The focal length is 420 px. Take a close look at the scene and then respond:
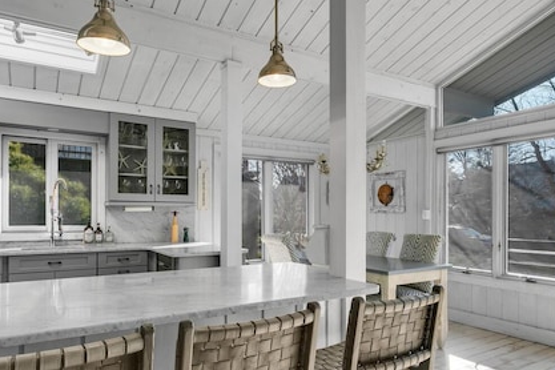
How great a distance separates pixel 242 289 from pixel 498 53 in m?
4.21

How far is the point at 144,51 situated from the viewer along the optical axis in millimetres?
3988

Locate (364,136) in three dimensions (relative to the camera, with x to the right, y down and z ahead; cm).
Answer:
(46, -25, 221)

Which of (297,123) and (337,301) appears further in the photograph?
(297,123)

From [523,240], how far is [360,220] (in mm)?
2919

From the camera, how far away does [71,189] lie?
478 cm

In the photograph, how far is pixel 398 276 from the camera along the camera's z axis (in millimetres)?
3556

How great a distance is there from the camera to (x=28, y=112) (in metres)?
4.26

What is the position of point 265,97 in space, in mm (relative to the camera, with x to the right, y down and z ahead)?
(-132, -1015, 5074)

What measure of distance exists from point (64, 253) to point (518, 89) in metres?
4.82

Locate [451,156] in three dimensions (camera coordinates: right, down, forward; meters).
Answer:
(2.10, -0.33, 5.01)

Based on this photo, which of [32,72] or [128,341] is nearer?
[128,341]

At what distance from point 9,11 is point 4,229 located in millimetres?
2427

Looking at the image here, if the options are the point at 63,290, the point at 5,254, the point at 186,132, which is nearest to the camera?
the point at 63,290

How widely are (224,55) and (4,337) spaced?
3.03 metres

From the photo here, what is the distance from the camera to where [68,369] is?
92 centimetres

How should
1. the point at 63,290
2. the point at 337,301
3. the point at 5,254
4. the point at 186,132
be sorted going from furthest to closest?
the point at 186,132
the point at 5,254
the point at 337,301
the point at 63,290

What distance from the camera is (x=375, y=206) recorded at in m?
5.95

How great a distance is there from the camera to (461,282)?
15.4ft

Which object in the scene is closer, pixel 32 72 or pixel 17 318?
pixel 17 318

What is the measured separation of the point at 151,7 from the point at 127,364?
3066 mm

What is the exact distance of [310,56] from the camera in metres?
4.22

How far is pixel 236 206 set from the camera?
3654 mm
